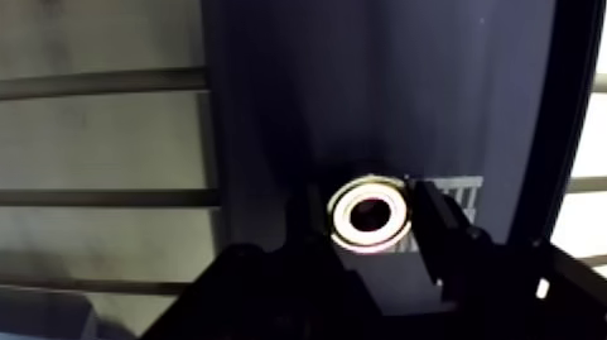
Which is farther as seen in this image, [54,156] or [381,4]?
[54,156]

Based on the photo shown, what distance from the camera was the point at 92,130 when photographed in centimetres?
17.2

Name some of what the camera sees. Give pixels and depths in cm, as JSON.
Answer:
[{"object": "bearing", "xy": [371, 215], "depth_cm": 18.2}]

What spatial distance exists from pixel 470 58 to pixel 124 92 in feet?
0.41

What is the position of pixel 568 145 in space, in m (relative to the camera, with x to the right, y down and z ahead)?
(0.097, -0.008, 0.159)

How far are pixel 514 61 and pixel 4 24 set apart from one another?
0.19m

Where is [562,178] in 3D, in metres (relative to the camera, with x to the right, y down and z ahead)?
(0.097, 0.004, 0.164)

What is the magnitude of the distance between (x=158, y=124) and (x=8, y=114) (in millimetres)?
64

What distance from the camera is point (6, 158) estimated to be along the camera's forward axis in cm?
17.5

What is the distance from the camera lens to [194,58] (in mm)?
160

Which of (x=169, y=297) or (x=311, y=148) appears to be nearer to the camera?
(x=311, y=148)

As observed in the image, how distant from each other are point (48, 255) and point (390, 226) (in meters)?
0.15

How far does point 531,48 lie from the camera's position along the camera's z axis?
0.16 m

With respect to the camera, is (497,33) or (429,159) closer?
(497,33)

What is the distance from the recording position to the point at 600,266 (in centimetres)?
23.0

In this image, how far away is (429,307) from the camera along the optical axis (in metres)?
0.22

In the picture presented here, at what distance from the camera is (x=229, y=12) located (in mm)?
149

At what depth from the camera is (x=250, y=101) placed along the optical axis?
16.4cm
